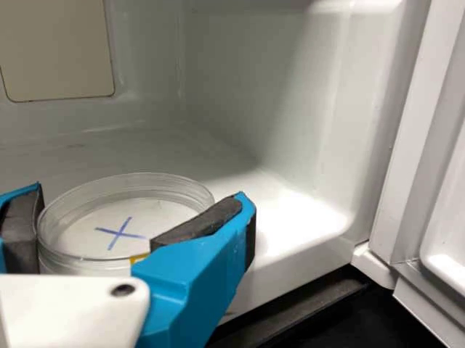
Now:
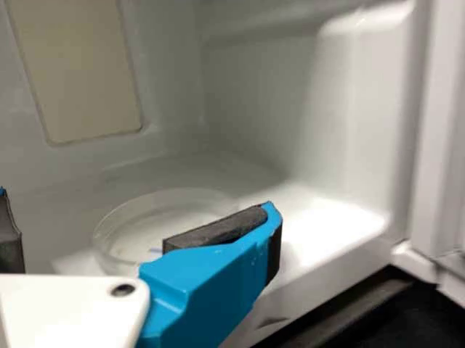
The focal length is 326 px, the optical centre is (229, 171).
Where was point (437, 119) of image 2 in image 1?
[414, 124]
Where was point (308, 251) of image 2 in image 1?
[265, 246]
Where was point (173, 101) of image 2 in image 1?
[151, 69]
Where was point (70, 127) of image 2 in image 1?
[34, 85]
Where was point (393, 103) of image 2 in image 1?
[372, 100]
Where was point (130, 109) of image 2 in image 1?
[103, 72]
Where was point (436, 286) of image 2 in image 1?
[392, 291]
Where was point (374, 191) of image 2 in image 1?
[342, 189]
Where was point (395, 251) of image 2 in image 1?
[355, 252]
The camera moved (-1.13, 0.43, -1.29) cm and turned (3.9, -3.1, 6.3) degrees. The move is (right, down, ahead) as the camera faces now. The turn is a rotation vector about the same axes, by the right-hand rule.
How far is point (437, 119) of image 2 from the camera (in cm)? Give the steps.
In image 1: (414, 124)
Lens distortion: small
Corrected for the turn = (414, 124) rotated by (-3.9, 3.1, -6.3) degrees = (431, 124)
Shift in x = 431 - 437 = -6 px, too small to triangulate
Depth by eye ≈ 18.0 cm
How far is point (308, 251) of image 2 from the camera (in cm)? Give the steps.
In image 1: (265, 246)
Lens distortion: small
Corrected for the turn = (265, 246) rotated by (-3.9, 3.1, -6.3) degrees = (293, 265)
Shift in x = 293 - 308 = -15 px
Pixels from centre = 293 - 229 = 64 px
Depth = (focal length × move right - pixels from centre × move ahead) / shift = (326 × (-1.13) - 64 × (-1.29)) / (-15) = (-368.38 - (-82.56)) / (-15) = -285.82 / (-15) = 19.1 cm
